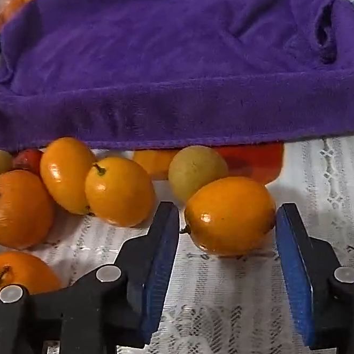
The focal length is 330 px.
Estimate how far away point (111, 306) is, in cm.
6.7
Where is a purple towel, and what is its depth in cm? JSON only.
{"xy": [178, 53], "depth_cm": 23.9}
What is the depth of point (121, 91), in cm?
16.3
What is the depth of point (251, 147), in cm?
17.1
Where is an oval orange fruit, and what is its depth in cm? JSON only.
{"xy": [230, 216], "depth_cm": 12.1}
